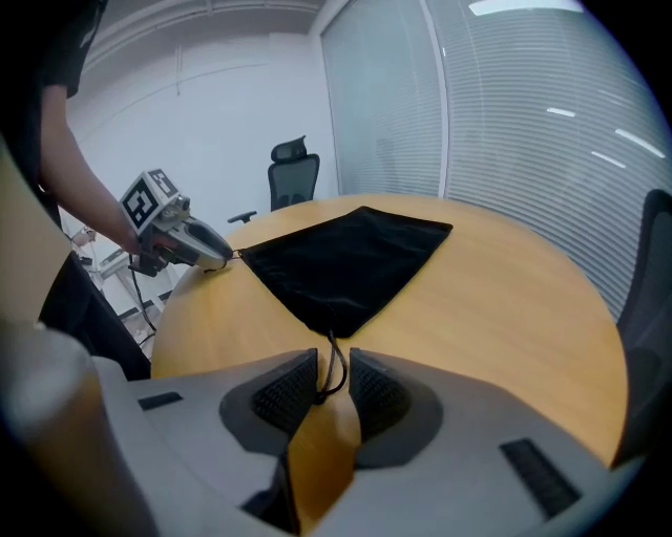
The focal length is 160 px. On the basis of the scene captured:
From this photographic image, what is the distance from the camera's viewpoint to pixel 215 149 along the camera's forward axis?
3.129 feet

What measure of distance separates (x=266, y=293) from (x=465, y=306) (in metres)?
0.219

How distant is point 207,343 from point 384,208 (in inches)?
20.21

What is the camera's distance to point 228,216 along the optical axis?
4.268ft

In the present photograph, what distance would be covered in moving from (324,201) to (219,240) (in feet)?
1.603

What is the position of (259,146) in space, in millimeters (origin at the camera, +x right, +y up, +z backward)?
(-667, 1081, -1084)

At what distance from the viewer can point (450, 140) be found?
0.487 m

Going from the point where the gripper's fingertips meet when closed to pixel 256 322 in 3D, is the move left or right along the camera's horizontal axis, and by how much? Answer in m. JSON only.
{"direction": "left", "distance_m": 0.072}

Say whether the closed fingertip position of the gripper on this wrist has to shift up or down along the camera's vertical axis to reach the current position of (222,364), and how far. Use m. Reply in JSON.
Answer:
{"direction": "down", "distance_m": 0.027}

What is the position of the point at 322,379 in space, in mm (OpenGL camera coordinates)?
(-11, -83, -106)

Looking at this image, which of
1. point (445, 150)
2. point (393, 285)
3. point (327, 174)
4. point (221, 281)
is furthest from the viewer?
point (327, 174)

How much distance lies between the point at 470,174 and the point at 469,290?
0.685m

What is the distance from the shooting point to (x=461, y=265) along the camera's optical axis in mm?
188

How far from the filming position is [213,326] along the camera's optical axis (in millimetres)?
138

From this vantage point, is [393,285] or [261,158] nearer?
[393,285]

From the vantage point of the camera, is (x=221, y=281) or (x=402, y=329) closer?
(x=402, y=329)

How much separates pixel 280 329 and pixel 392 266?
0.492 ft

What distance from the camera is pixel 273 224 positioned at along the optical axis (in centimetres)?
42.2

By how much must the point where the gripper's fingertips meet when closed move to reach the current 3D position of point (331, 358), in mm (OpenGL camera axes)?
(3, -16, -9)

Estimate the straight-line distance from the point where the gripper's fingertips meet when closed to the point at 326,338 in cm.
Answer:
1.9

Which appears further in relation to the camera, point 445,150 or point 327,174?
point 327,174

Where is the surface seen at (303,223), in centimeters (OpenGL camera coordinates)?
(-8.4, 11.9, -38.9)

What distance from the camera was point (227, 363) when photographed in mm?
108

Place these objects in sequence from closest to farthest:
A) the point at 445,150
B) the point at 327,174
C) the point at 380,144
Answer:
the point at 445,150 < the point at 380,144 < the point at 327,174

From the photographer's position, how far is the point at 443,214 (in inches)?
15.39

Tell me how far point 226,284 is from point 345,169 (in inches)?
56.49

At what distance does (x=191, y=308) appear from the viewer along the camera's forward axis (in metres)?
0.161
